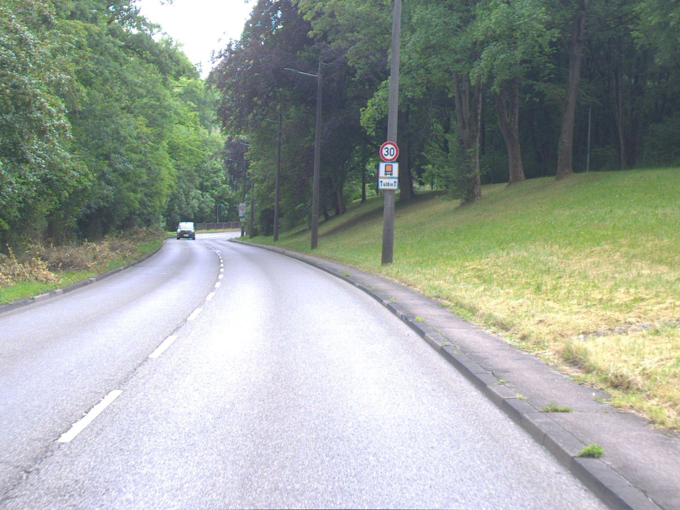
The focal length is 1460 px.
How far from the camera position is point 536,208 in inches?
2005

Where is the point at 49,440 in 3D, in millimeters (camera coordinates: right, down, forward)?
(-2044, 1297, 10235)

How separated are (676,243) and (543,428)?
61.7 ft

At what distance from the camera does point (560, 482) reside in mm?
8791

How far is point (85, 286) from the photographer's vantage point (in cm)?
3379

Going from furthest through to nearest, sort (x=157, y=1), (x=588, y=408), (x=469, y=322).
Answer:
(x=157, y=1) → (x=469, y=322) → (x=588, y=408)

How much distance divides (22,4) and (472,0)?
26.1 metres

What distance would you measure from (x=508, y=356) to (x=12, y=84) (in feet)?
65.3

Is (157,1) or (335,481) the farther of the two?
(157,1)

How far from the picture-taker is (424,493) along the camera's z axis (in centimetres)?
841

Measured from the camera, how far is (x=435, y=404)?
12481mm

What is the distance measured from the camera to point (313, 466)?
9303 mm

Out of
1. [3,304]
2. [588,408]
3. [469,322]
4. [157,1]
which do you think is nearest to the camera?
[588,408]

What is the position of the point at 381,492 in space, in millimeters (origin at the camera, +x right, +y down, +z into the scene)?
(235, 1359, 8391)

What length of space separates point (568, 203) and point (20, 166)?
2070 cm

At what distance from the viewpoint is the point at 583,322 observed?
1813 cm

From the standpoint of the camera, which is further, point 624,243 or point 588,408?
point 624,243

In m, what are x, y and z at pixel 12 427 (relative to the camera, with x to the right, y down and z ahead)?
(-2.43, 1.27, 10.79)

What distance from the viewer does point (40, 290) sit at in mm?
28268

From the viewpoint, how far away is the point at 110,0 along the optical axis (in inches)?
2773

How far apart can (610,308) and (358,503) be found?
12.2 meters

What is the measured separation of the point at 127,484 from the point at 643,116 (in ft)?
232
